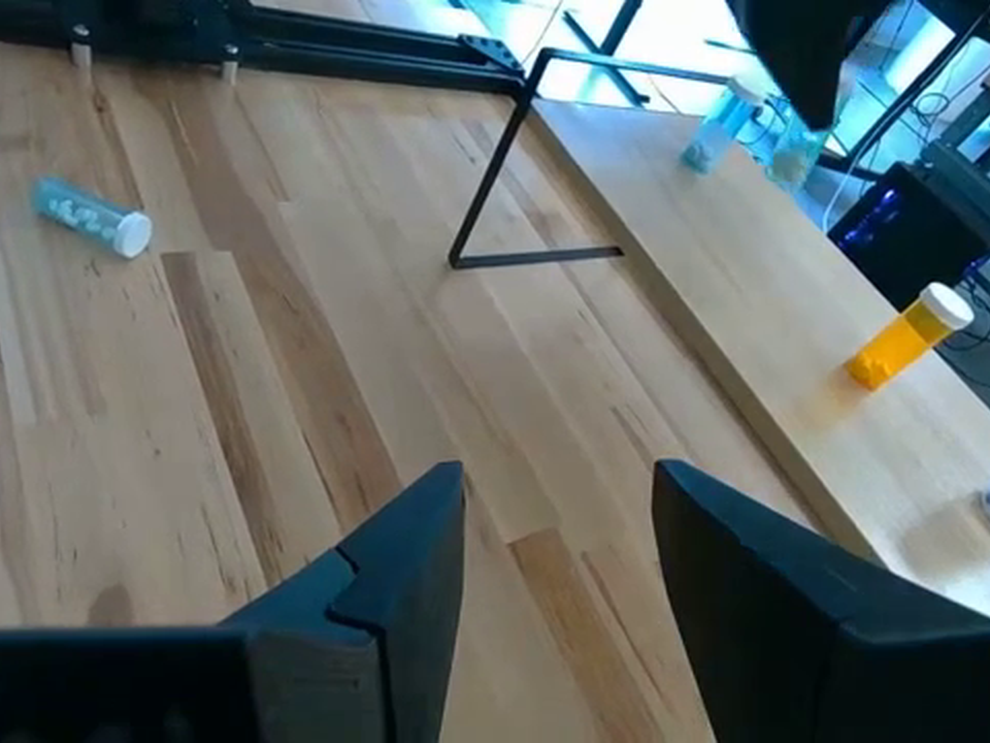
Of the orange bottle @ x=939, y=312 or the light blue bottle @ x=114, y=225, which would a left-moving sweep hit last?
a. the orange bottle b. the light blue bottle
b.
Which side of the light blue bottle @ x=114, y=225 would I tap, right or left as seen in the image, to move it farther from the orange bottle @ x=939, y=312?
a. left b. right
b.
